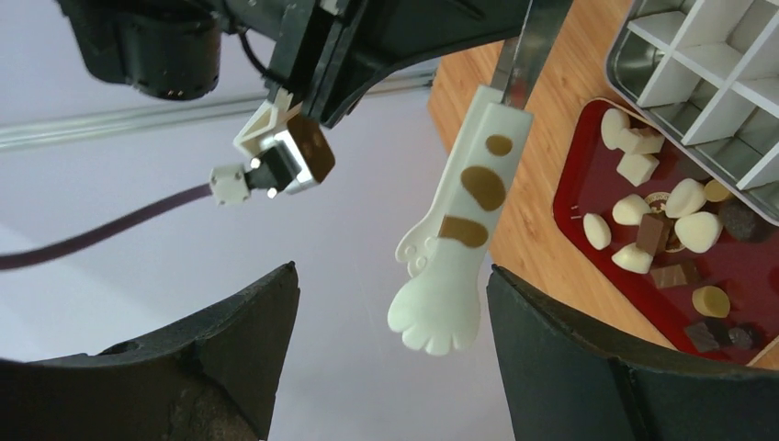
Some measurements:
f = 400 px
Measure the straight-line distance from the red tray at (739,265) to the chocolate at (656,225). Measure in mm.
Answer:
About 65 mm
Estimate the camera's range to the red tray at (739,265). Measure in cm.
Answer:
About 30.2 cm
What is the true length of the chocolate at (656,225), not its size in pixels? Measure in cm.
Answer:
About 3.7 cm
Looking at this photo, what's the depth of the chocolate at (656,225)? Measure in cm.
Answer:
About 34.8 cm
